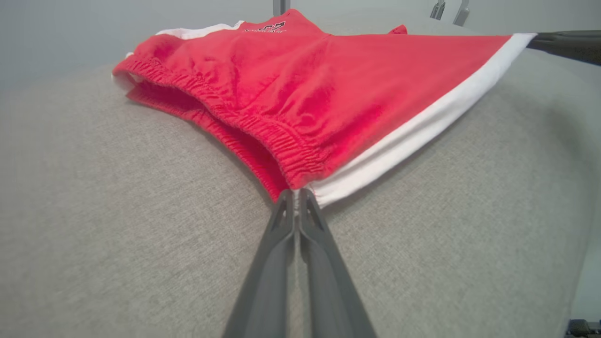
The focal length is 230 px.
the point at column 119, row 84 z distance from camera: 198 mm.
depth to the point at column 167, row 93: 184 mm.
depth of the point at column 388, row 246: 128 mm.
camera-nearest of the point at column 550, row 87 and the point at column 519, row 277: The point at column 519, row 277.
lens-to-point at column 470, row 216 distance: 148 mm.
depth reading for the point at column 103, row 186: 129 mm.
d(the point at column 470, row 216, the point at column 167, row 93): 239 mm.
